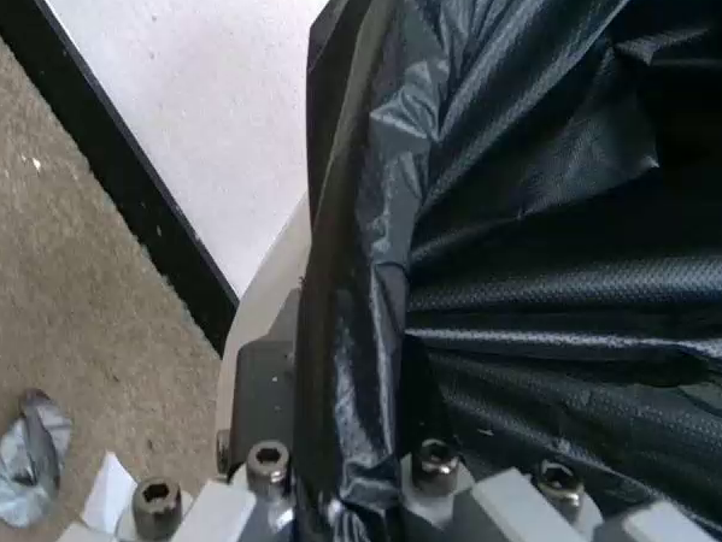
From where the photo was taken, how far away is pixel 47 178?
0.485 metres

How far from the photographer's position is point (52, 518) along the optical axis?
40.4cm

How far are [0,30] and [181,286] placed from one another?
0.240m

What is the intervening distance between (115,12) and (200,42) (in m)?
0.076

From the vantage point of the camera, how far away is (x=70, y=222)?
494 mm

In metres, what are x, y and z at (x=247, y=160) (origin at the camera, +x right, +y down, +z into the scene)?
(-0.102, -0.074, 0.516)

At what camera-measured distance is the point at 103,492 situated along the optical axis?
45.0cm

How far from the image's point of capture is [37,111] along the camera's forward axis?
493mm

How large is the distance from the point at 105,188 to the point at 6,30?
13.3cm

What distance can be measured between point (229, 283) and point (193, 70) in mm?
166

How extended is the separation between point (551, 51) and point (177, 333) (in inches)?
18.94

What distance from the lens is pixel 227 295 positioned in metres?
0.576

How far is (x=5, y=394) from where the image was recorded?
1.315 feet

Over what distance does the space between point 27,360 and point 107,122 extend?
17.7cm

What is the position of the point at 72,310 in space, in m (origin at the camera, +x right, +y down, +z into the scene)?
(-0.247, 0.025, 0.473)

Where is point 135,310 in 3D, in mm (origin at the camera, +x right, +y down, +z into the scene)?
(-214, 28, 534)

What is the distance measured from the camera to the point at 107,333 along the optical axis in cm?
49.8

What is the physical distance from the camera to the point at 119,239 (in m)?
0.539
